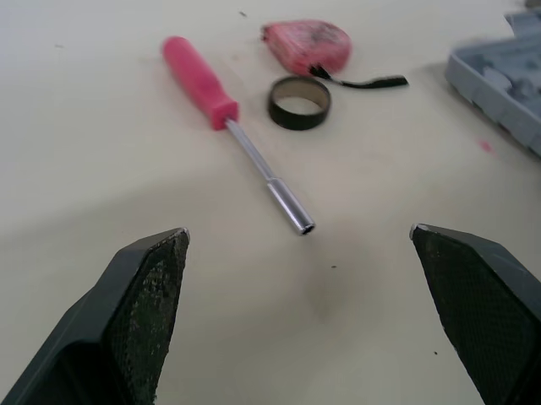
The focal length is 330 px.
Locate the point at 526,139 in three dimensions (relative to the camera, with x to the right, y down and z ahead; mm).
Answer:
(158, -39, 206)

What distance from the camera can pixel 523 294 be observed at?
0.201ft

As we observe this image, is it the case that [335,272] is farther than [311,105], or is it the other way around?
[311,105]

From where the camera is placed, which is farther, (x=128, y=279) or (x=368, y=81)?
(x=368, y=81)

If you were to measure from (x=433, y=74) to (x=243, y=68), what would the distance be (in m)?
0.146

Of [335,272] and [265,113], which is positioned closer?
[335,272]

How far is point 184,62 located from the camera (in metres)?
0.216

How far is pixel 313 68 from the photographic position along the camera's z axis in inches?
9.38

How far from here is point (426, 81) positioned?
0.818ft

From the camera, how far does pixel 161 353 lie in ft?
0.258

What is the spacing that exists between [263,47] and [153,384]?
24.7cm

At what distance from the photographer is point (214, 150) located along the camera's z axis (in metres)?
0.192

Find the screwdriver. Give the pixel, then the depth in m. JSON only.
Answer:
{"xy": [222, 114], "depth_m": 0.198}

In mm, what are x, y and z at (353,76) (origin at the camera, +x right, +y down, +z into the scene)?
(60, -92, 245)

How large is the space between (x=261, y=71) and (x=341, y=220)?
0.446ft

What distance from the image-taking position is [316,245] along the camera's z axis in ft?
0.500

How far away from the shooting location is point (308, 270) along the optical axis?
0.143 meters

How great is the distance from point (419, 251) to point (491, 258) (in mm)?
29
